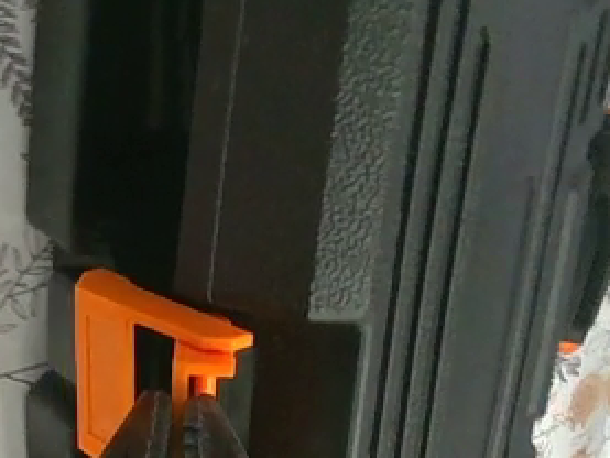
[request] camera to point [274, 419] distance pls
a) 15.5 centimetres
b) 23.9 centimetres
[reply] a
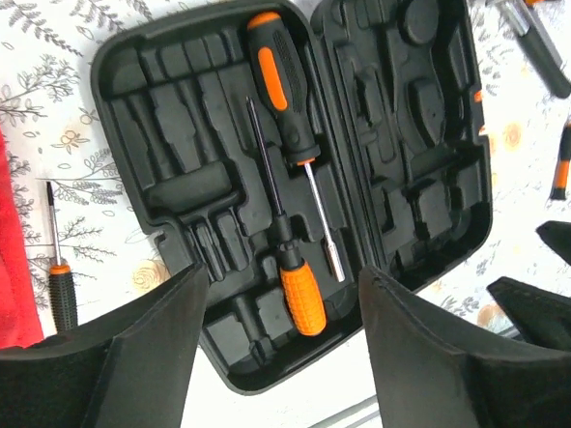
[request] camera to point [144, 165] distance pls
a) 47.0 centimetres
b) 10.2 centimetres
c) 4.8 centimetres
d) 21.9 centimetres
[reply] d
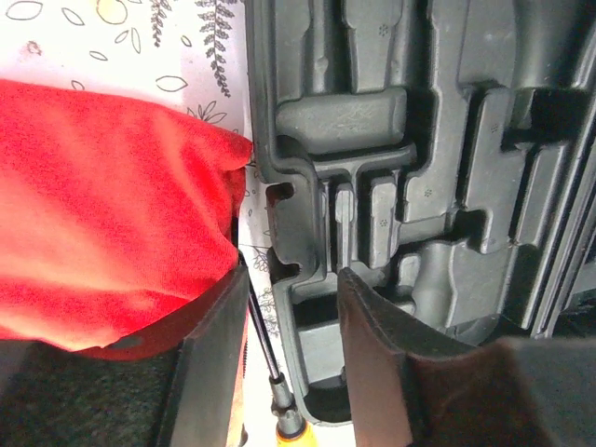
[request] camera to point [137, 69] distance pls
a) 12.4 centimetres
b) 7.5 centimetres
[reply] a
